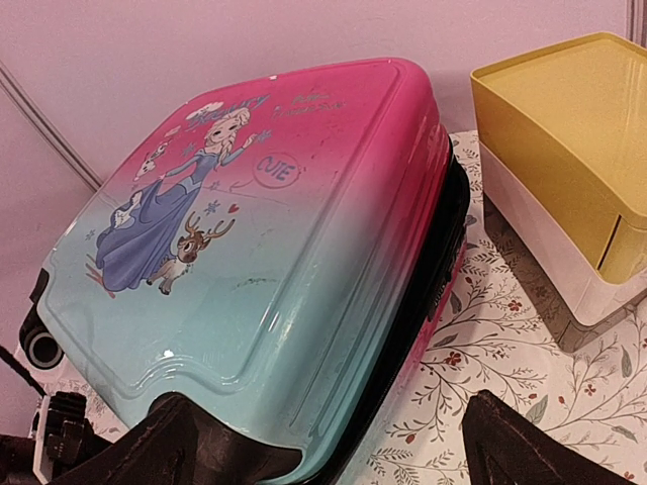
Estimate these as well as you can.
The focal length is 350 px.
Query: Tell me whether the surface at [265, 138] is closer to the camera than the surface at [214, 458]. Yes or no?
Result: no
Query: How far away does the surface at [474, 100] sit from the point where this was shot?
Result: ~26.9 cm
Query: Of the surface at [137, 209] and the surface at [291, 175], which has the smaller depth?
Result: the surface at [291, 175]
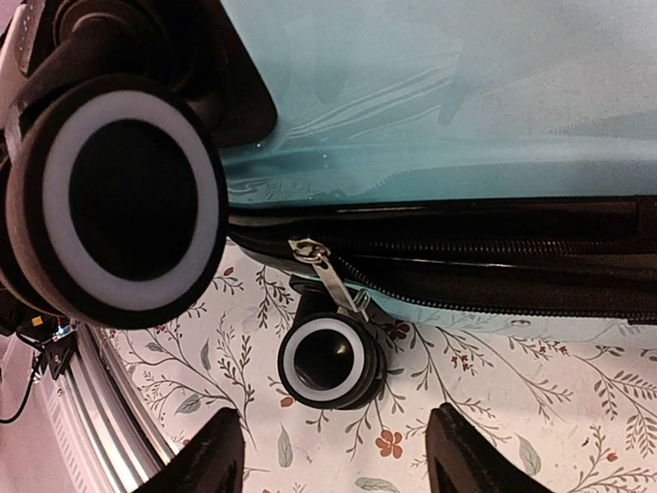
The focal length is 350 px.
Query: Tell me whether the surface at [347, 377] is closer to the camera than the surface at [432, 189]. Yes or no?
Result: no
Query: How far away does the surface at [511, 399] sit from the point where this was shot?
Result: ~16.9 cm
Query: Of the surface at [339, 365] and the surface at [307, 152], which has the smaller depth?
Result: the surface at [307, 152]
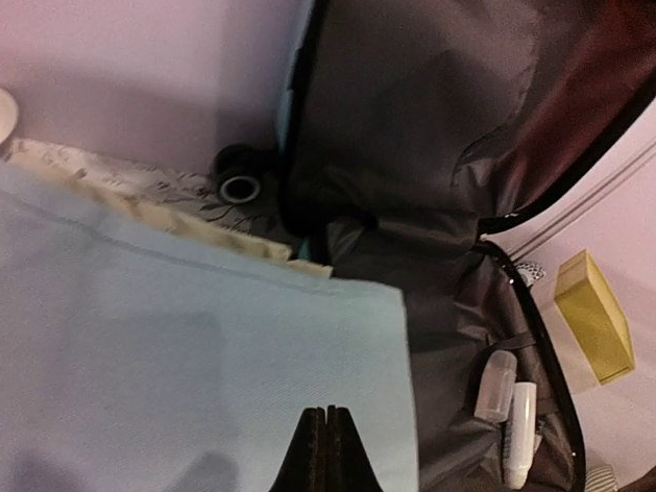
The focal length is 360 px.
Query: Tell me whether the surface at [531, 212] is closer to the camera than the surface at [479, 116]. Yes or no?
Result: no
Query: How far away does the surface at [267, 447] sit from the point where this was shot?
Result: ~13.8 cm
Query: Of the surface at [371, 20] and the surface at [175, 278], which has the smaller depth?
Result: the surface at [175, 278]
